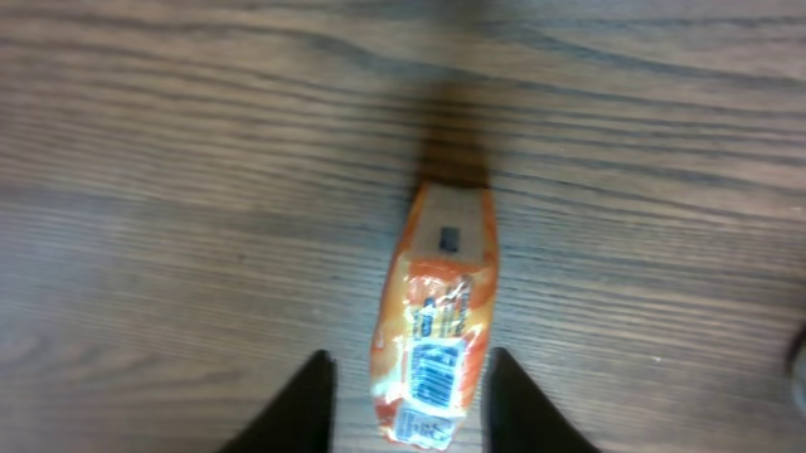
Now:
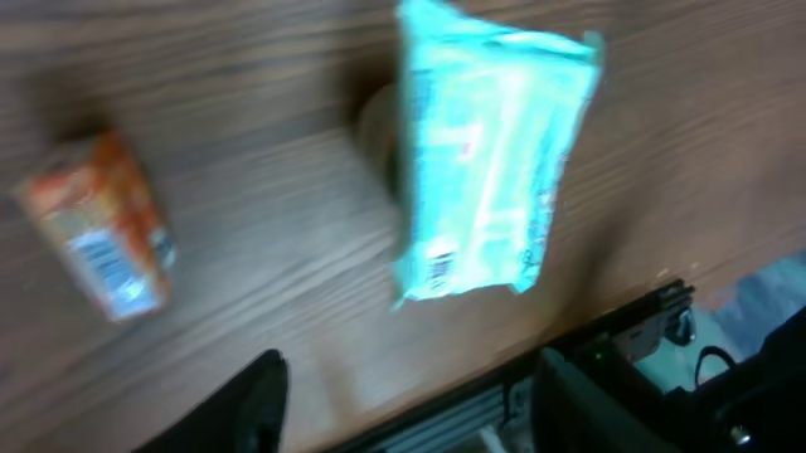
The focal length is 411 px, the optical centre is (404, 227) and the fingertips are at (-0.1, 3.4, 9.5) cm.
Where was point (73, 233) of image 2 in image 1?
[421, 332]
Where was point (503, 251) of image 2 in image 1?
out of view
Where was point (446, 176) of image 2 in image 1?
out of view
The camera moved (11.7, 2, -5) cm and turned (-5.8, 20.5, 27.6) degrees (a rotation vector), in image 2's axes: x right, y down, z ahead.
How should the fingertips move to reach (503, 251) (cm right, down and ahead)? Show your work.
In image 1: out of view, so can't triangulate
Depth ~ 17.9 cm
Right of the camera = (x - centre x) * depth / focal length = (503 - 404) * 17.9 / 411 = 4.3 cm
Down from the camera = (y - centre y) * depth / focal length = (251 - 227) * 17.9 / 411 = 1.0 cm
Offset = (right, down, depth) - fingertips = (4.3, 1.0, 17.9) - (-0.1, 3.4, 9.5) = (4.4, -2.4, 8.4) cm
Would closing now pinch that exact spot? no
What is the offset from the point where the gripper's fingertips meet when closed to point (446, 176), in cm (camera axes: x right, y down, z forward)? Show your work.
In image 1: out of view, so can't triangulate
Depth ~ 15.3 cm
Right of the camera = (x - centre x) * depth / focal length = (446 - 404) * 15.3 / 411 = 1.6 cm
Down from the camera = (y - centre y) * depth / focal length = (176 - 227) * 15.3 / 411 = -1.9 cm
Offset = (right, down, depth) - fingertips = (1.6, -1.9, 15.3) - (-0.1, 3.4, 9.5) = (1.7, -5.3, 5.8) cm
Would closing now pinch that exact spot? no
